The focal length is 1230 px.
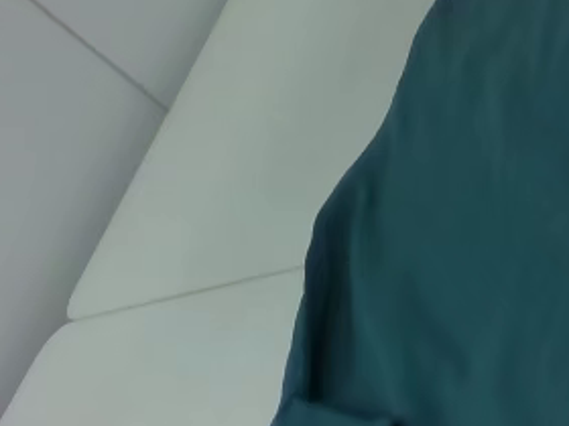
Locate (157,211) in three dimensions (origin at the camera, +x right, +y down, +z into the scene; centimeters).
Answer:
(-9.4, -0.1, 90.6)

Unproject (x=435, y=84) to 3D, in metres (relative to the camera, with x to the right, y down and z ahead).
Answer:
(0.084, -0.072, 0.681)

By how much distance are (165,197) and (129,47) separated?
0.601 feet

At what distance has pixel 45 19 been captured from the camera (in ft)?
3.272

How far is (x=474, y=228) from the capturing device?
0.569 meters

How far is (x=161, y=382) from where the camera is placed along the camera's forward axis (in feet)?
2.389

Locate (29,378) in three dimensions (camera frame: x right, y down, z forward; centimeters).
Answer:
(-18.7, 12.2, 90.3)

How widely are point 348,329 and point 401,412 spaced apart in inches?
3.20

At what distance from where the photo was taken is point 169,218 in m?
0.882

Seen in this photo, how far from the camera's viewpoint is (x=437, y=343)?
21.13 inches

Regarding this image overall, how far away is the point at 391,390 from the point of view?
0.541 metres

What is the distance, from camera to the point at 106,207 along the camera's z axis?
1006mm

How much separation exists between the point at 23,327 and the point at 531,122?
1.657ft

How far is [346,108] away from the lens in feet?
2.506

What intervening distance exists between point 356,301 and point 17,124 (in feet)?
1.491

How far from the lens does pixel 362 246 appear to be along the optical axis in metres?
0.638

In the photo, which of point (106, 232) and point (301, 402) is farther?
point (106, 232)

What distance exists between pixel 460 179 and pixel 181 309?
0.237 metres

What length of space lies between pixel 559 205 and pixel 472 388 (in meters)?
0.091
